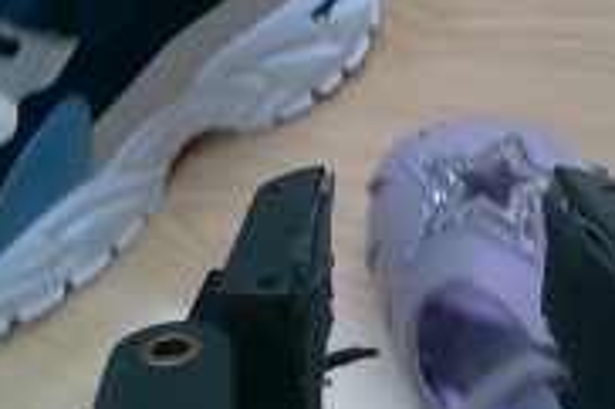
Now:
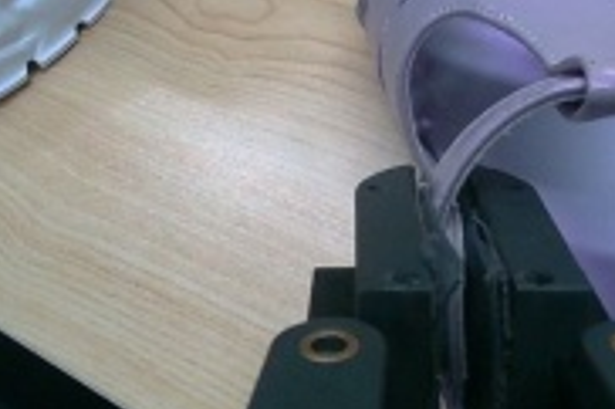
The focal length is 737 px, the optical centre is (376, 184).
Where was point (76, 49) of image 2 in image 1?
[108, 272]
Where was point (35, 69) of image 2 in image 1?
[71, 291]
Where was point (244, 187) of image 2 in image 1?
hidden
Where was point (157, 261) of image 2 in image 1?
out of view
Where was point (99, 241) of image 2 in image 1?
out of view
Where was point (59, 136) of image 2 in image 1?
[90, 354]
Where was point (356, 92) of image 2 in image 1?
[361, 322]
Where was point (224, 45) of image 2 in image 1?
hidden
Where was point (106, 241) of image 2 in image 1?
out of view
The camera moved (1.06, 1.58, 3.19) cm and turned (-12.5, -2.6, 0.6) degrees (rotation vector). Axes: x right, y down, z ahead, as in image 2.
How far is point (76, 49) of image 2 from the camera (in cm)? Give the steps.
Match in image 1: (108, 272)
Lens distortion: small
With the camera's turn undone = (108, 272) rotated by (12.5, 2.6, -0.6) degrees = (146, 113)
Shift in x = 146 - 76 = 70 px
Pixels from centre = 146 - 376 = -230 px
Depth = (focal length * move right - pixels from centre * move ahead) / shift = (737 * 1.06 - (-230) * 3.19) / 70 = (781.22 - (-733.7)) / 70 = 1514.92 / 70 = 21.6 cm
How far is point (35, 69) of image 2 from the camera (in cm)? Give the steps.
Match in image 1: (71, 291)
Lens distortion: small
With the camera's turn undone = (71, 291) rotated by (12.5, 2.6, -0.6) degrees = (112, 132)
Shift in x = 112 - 35 = 77 px
Pixels from centre = 112 - 376 = -264 px
Depth = (focal length * move right - pixels from centre * move ahead) / shift = (737 * 1.06 - (-264) * 3.19) / 77 = (781.22 - (-842.16)) / 77 = 1623.38 / 77 = 21.1 cm
